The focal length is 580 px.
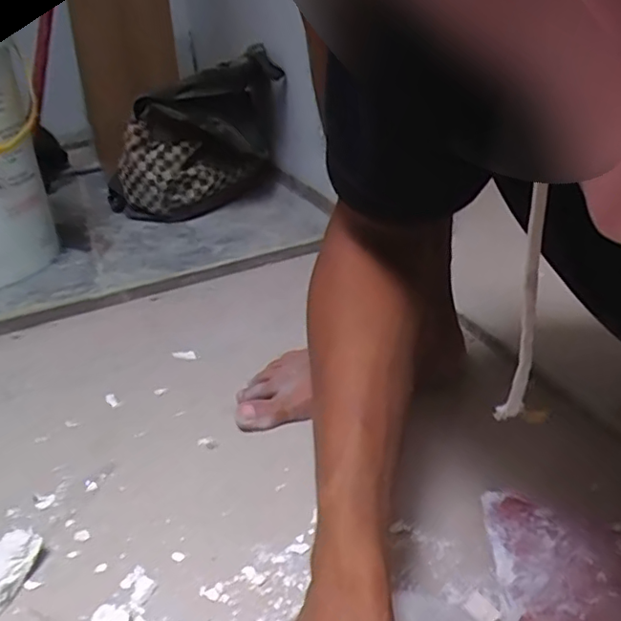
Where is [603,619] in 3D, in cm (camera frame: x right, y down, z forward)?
(19.6, 20.7, 39.0)

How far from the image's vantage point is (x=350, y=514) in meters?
0.31

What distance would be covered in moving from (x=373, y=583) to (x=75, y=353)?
0.56m

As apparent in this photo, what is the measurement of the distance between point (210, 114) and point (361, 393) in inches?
34.14

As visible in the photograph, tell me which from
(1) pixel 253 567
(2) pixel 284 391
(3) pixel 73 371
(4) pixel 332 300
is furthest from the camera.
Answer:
(3) pixel 73 371

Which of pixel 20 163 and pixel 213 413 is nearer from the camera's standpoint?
pixel 213 413

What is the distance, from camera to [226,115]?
1130 millimetres

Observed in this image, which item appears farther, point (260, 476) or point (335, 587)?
point (260, 476)

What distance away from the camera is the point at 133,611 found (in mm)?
430

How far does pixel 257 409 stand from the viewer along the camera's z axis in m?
0.59

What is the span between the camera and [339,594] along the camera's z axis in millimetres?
286

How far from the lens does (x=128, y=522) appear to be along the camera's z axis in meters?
0.50

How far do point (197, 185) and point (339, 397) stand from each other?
0.83 m

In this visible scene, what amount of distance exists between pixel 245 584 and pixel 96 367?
0.36m

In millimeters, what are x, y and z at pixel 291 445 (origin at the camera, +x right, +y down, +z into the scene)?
(-18, 129, 557)

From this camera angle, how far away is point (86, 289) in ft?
2.86

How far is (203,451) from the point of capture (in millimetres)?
576

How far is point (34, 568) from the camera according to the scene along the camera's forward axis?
0.47 m

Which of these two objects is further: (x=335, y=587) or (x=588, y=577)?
(x=588, y=577)

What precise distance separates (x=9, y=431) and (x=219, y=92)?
0.75 meters

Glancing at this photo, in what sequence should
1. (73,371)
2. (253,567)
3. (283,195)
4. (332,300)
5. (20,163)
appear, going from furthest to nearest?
(283,195)
(20,163)
(73,371)
(253,567)
(332,300)

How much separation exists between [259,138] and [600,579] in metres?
1.02

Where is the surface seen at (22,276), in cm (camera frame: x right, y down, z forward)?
(-44.2, -5.2, 89.3)
